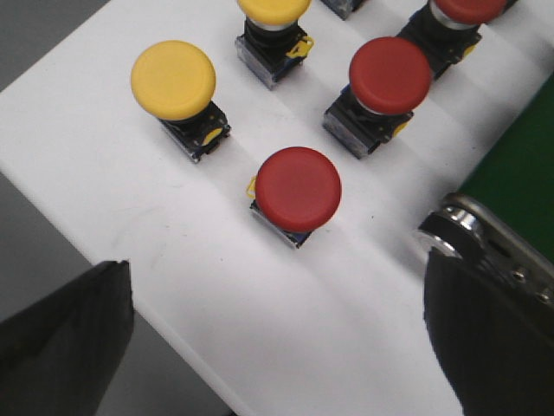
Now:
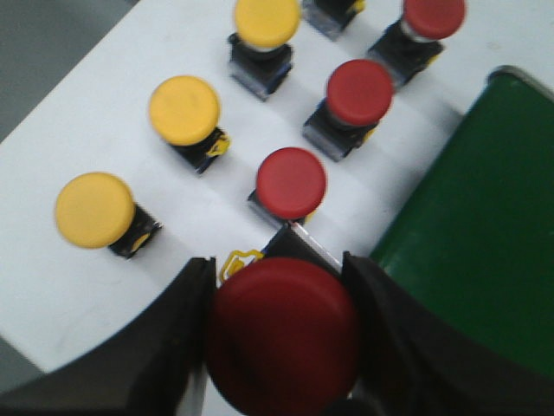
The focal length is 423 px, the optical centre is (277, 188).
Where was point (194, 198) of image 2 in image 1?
[265, 110]
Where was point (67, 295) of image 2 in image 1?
[127, 192]
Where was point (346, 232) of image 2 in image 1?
[425, 164]
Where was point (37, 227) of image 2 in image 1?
[103, 121]
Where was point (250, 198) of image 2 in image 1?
[330, 108]
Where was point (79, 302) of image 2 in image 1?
[138, 200]
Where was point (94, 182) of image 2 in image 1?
[179, 50]
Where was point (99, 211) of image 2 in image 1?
[182, 80]
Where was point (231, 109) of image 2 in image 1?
[312, 24]
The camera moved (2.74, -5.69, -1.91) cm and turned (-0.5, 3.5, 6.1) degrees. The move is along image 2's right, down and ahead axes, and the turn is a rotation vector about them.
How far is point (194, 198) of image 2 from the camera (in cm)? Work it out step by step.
Same point in image 1: (265, 110)
Lens distortion: small
Corrected for the turn = (265, 110) rotated by (0.5, -3.5, -6.1) degrees = (231, 109)
Disparity in y = 109 - 198 = -89 px
Pixels from centre = 109 - 188 = -79 px
Depth = (focal length * move down - pixels from centre * move ahead) / disparity = (423 * (-5.69) - (-79) * (-1.91)) / (-89) = (-2406.87 - 150.89) / (-89) = -2557.76 / (-89) = 28.7 cm
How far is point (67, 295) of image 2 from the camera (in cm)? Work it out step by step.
Same point in image 1: (127, 192)
Lens distortion: small
Corrected for the turn = (127, 192) rotated by (0.5, -3.5, -6.1) degrees = (98, 206)
Disparity in y = 206 - 295 = -89 px
Pixels from centre = 206 - 188 = 18 px
Depth = (focal length * move down - pixels from centre * move ahead) / disparity = (423 * (-5.69) - 18 * (-1.91)) / (-89) = (-2406.87 - (-34.38)) / (-89) = -2372.49 / (-89) = 26.7 cm
